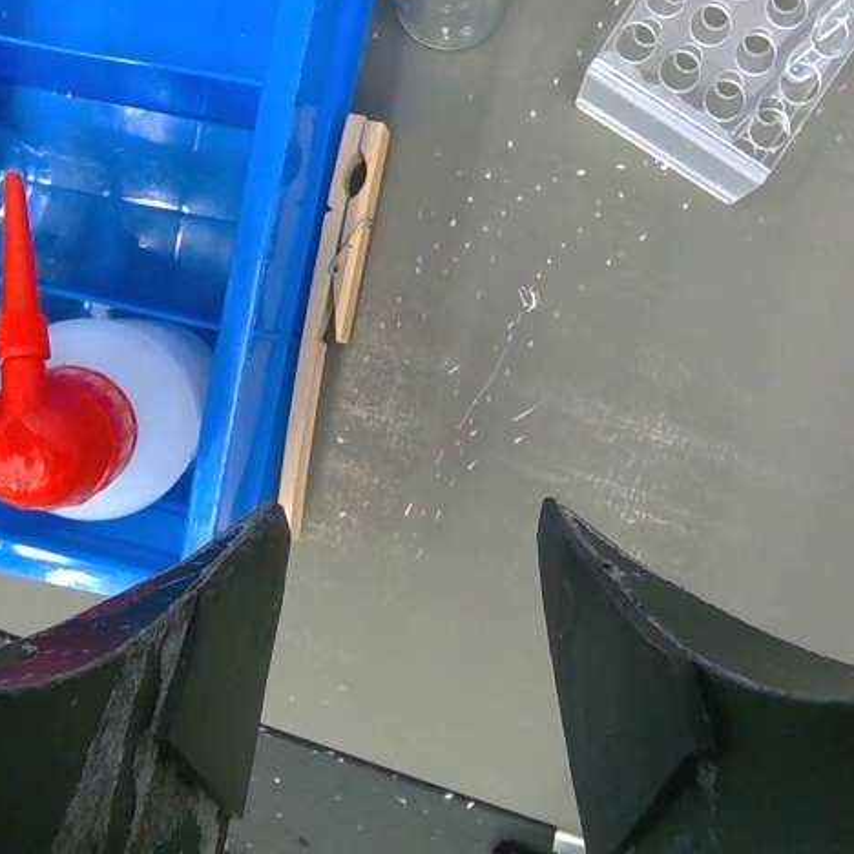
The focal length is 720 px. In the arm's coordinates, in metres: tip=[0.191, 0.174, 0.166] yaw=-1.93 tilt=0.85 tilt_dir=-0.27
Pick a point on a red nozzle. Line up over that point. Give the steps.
Red nozzle: at (52, 442)
Spot straight below the gripper: (451, 461)
Error right in the picture ≈ -0.093 m
Error up in the picture ≈ 0.013 m
Picture right, in the arm's axes = (cos(yaw), sin(yaw)) = (cos(-1.93), sin(-1.93)) = (-0.352, -0.936)
Picture up, in the arm's axes = (-sin(yaw), cos(yaw)) = (0.936, -0.352)
Move = error right × picture right + error up × picture up = -0.093 × (-0.352, -0.936) + 0.013 × (0.936, -0.352) = (0.045, 0.082) m
Goal = tip + move = (0.191, 0.174) + (0.045, 0.082) = (0.236, 0.256) m
Length of the move = √(0.045² + 0.082²) = 0.094 m
Lined up before the move (within 0.02 m)? 0.094 ≥ 0.02, so no
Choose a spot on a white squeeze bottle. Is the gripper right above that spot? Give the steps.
White squeeze bottle: at (92, 411)
Spot straight below the gripper: (451, 461)
Error right in the picture ≈ -0.090 m
Error up in the picture ≈ 0.021 m
Picture right, in the arm's axes = (cos(yaw), sin(yaw)) = (cos(-1.93), sin(-1.93)) = (-0.352, -0.936)
Picture up, in the arm's axes = (-sin(yaw), cos(yaw)) = (0.936, -0.352)
Move = error right × picture right + error up × picture up = -0.090 × (-0.352, -0.936) + 0.021 × (0.936, -0.352) = (0.051, 0.077) m
Goal = tip + move = (0.191, 0.174) + (0.051, 0.077) = (0.242, 0.251) m
Length of the move = √(0.051² + 0.077²) = 0.092 m
Lined up (within 0.02 m)? 0.092 ≥ 0.02, so no
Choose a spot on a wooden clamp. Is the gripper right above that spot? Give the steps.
Wooden clamp: at (354, 188)
Spot straight below the gripper: (451, 461)
Error right in the picture ≈ -0.041 m
Error up in the picture ≈ 0.113 m
Picture right, in the arm's axes = (cos(yaw), sin(yaw)) = (cos(-1.93), sin(-1.93)) = (-0.352, -0.936)
Picture up, in the arm's axes = (-sin(yaw), cos(yaw)) = (0.936, -0.352)
Move = error right × picture right + error up × picture up = -0.041 × (-0.352, -0.936) + 0.113 × (0.936, -0.352) = (0.120, -0.001) m
Goal = tip + move = (0.191, 0.174) + (0.120, -0.001) = (0.311, 0.173) m
Length of the move = √(0.120² + (-0.001)²) = 0.120 m
Lined up (within 0.02 m)? 0.120 ≥ 0.02, so no
